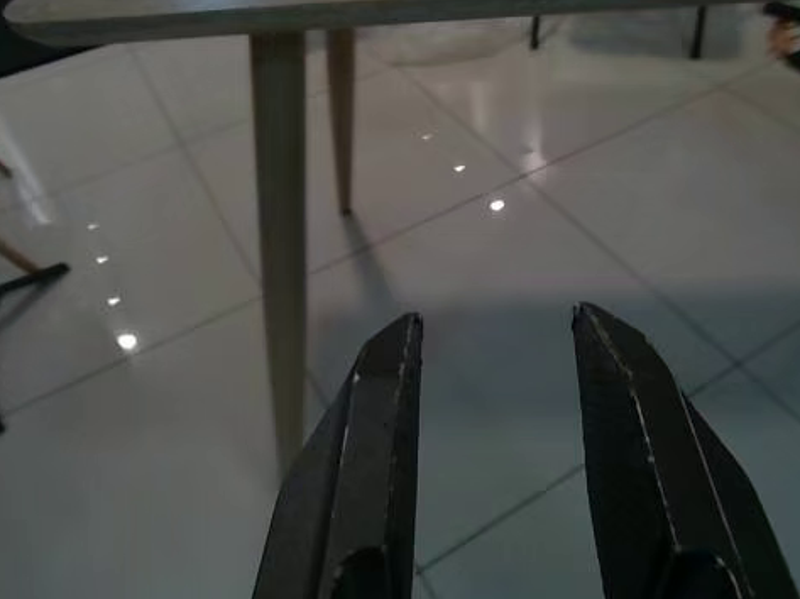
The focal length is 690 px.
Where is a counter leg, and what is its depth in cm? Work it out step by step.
Position in the image: (279, 214)
Edge pixels: (259, 254), (304, 254)
Apparent size = 304 − 259 = 45 px
Actual size ≈ 4.1 cm
Depth = focal length × actual size ÷ apparent size = 690 × 4.1 ÷ 45 = 62.9 cm
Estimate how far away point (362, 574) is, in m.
0.067
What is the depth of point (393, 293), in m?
1.122
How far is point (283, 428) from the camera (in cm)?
74.5
